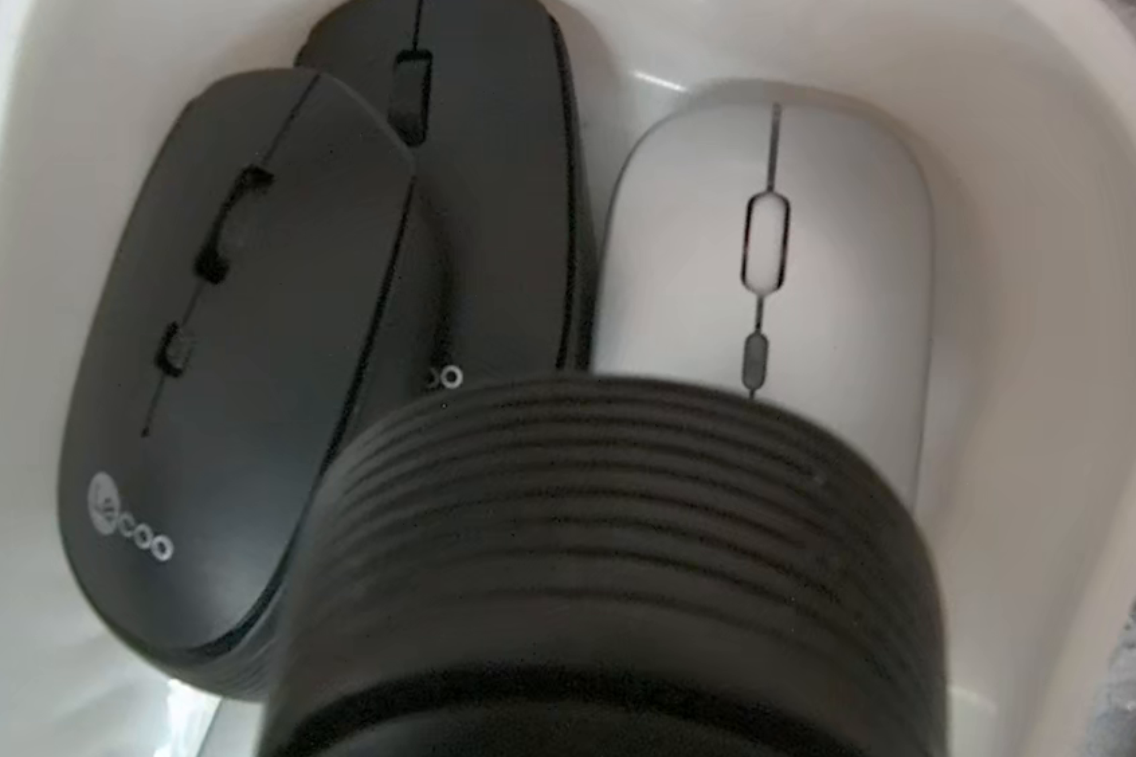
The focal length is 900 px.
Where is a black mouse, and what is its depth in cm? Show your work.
Location: (266, 329)
Edges: (131, 644), (360, 98)
Size in the image = √((360 - 131)² + (644 - 98)²) = 592 px
Real size ≈ 8.4 cm
Depth = focal length × real size / size in the image = 900 × 8.4 / 592 = 12.8 cm
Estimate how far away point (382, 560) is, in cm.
6.9
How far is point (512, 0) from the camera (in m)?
0.157
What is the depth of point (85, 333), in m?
0.144
